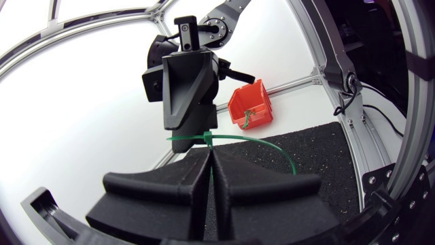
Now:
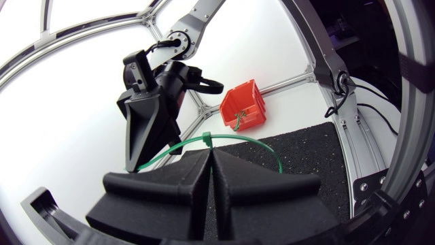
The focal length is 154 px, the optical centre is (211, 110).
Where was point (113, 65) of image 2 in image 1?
[120, 59]
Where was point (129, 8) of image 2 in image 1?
[138, 3]
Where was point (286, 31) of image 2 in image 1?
[294, 34]
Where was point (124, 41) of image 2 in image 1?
[132, 35]
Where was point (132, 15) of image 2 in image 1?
[141, 10]
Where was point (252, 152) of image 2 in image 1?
[261, 150]
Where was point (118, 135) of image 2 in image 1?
[123, 129]
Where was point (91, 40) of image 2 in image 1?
[99, 32]
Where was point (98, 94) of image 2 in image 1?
[104, 87]
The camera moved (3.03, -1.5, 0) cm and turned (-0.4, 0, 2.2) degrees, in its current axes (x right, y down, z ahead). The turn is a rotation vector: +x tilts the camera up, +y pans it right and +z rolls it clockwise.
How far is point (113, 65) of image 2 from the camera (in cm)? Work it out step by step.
Match in image 1: (120, 59)
Lens distortion: too large to triangulate
Depth by eye ~ 62.5 cm
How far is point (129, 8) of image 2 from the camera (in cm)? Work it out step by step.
Match in image 1: (138, 3)
Lens distortion: too large to triangulate
Depth by eye ~ 61.1 cm
